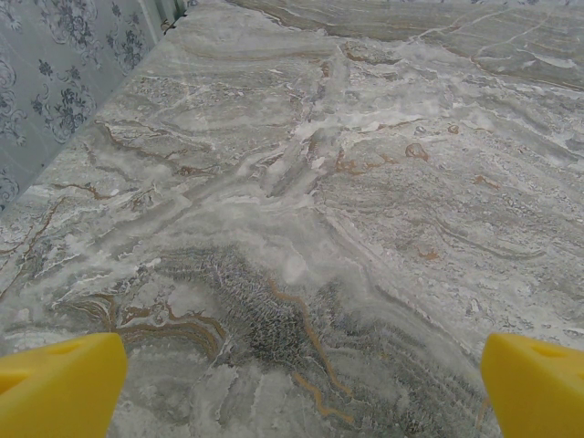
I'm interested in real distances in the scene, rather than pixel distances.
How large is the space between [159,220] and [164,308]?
5.6 centimetres

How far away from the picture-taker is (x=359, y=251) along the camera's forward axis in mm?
180

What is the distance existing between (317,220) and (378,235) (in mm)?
33

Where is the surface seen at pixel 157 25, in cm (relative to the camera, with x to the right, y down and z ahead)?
(-16.3, -22.8, 41.5)

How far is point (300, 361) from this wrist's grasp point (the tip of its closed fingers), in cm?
6.1

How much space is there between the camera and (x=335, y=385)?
14.2cm

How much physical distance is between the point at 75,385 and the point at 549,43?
0.377 metres

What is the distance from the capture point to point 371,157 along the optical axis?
0.725 feet

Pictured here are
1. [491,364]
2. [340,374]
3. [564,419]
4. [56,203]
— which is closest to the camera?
[564,419]

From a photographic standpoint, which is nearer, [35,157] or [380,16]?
[35,157]

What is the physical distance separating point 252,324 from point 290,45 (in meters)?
0.255

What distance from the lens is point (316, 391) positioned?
0.464 ft

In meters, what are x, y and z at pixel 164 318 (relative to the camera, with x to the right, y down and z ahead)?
(-0.061, 0.045, 0.165)

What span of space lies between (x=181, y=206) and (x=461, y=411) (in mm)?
168

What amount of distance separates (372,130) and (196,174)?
117 millimetres

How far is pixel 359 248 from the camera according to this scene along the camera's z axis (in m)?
0.181

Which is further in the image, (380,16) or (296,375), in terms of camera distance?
(380,16)

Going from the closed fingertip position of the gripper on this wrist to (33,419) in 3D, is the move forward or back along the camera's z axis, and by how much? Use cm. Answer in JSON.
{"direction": "back", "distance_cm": 2.9}

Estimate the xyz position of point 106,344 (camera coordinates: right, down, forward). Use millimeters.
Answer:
(-46, 30, 86)

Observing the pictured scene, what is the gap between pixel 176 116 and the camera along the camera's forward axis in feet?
0.858

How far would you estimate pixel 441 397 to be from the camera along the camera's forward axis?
0.137 m

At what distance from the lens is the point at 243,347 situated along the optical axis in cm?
15.4

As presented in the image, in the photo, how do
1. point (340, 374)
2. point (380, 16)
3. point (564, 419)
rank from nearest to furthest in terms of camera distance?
point (564, 419) < point (340, 374) < point (380, 16)

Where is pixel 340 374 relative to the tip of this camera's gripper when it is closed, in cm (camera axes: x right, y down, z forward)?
(1.7, 2.8, 5.2)

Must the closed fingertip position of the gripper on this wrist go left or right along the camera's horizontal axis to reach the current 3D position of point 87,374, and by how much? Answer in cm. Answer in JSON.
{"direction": "left", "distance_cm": 4.8}

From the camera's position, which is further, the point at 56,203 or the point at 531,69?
the point at 531,69

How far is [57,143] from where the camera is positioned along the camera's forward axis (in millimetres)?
318
